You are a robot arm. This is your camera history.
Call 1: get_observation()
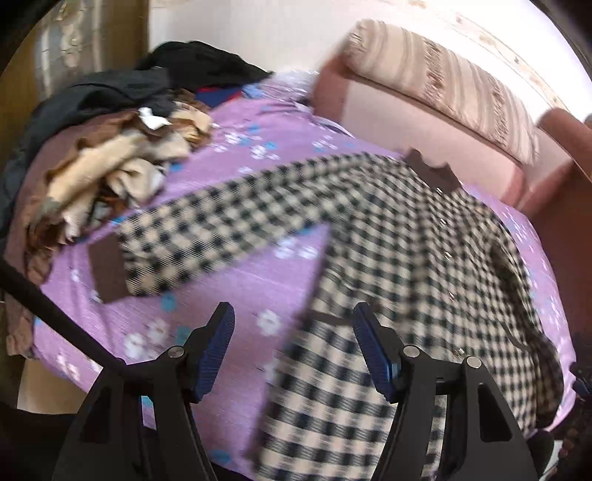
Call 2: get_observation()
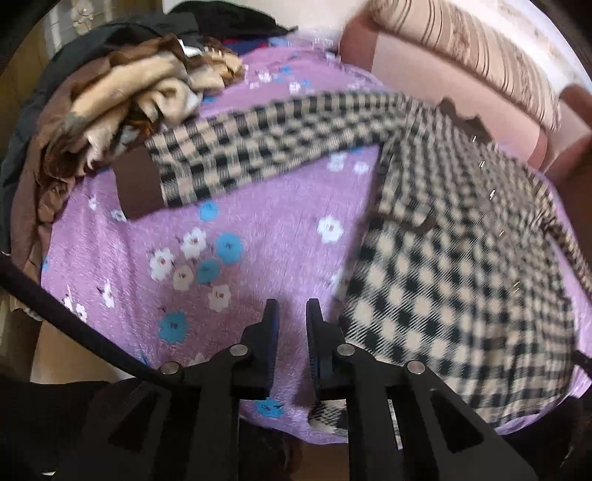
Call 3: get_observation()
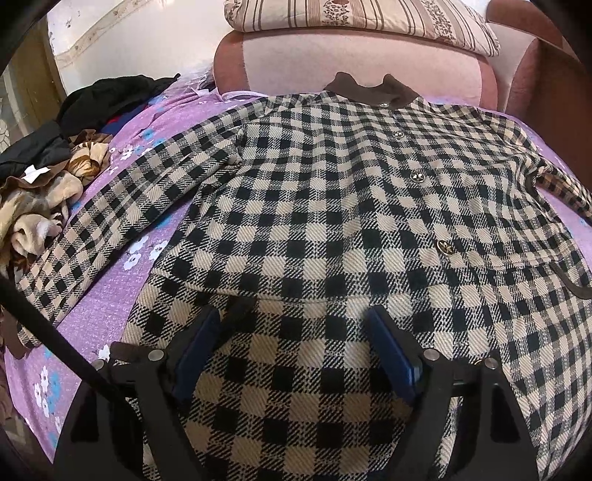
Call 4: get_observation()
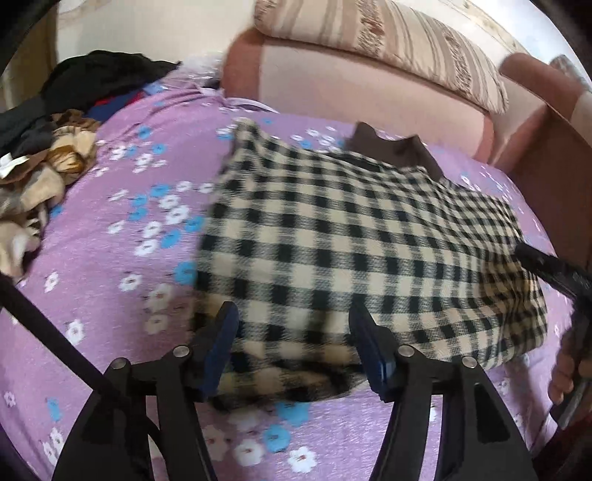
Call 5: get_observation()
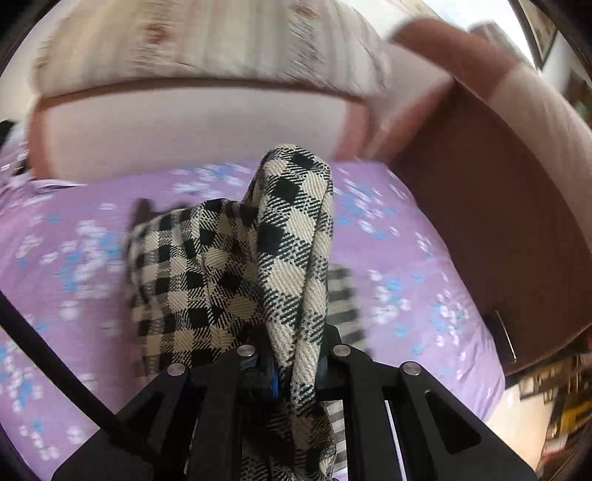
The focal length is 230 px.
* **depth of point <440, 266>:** 42.5 cm.
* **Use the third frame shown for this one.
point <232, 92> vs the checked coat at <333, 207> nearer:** The checked coat at <333, 207>.
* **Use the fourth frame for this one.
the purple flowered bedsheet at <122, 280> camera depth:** 15.7 cm.
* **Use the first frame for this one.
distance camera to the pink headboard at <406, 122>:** 50.6 cm.
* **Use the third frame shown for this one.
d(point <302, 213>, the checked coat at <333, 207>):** 2.4 cm.
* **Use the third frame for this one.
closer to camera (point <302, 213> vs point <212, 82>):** Point <302, 213>.
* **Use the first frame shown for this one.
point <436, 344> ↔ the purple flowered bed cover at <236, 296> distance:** 23.4 cm.
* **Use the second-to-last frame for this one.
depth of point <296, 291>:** 14.1 cm.
